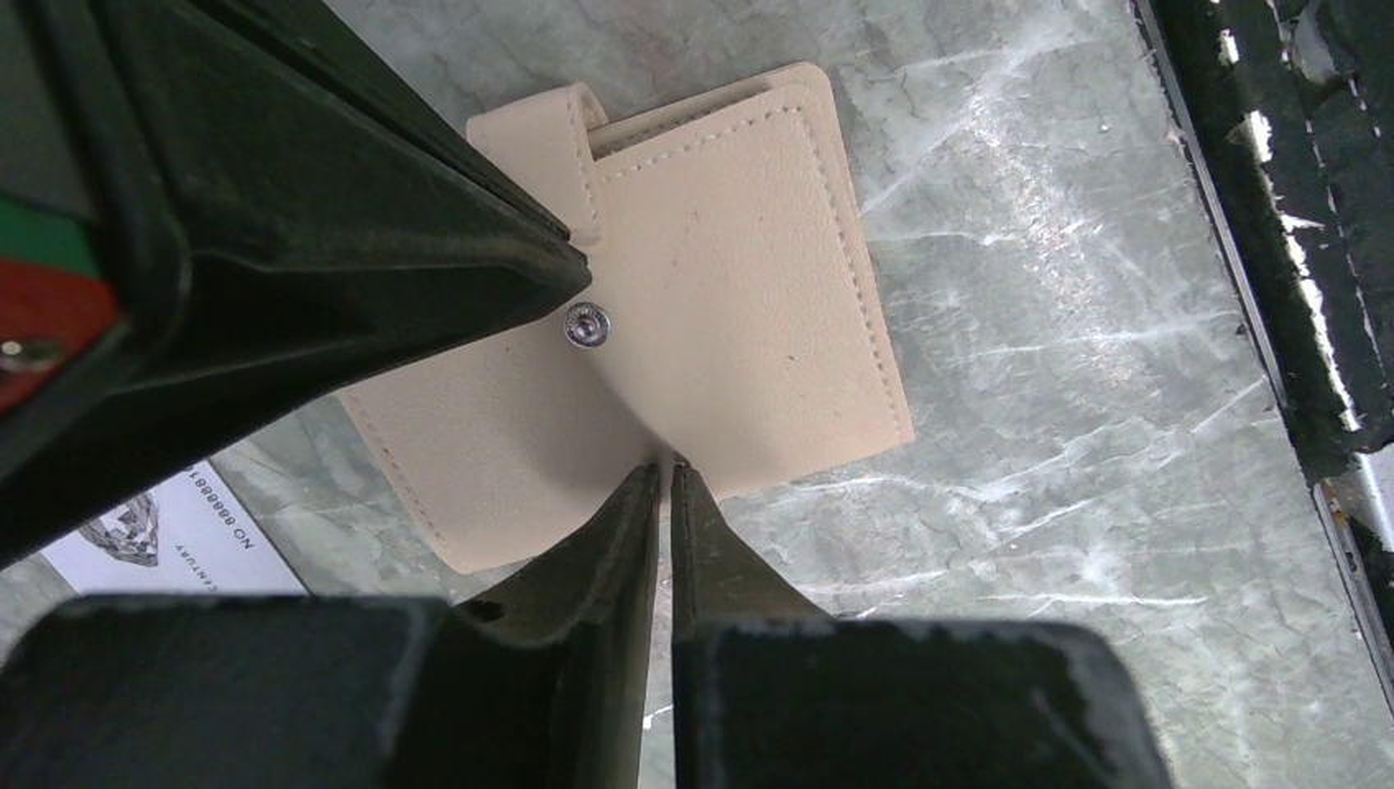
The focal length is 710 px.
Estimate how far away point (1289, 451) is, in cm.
15.9
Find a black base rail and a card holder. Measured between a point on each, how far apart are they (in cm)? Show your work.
Black base rail: pixel (1266, 247), depth ≈ 14.3 cm
Card holder: pixel (738, 278), depth ≈ 13.2 cm
Difference in the image plane ≈ 10.9 cm
Depth difference = 14.3 − 13.2 = 1.1 cm
Distance = √(difference in the image plane² + depth difference²) = √(10.9² + 1.1²) = 11.0 cm
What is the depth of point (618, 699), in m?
0.083
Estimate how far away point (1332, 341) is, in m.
0.149
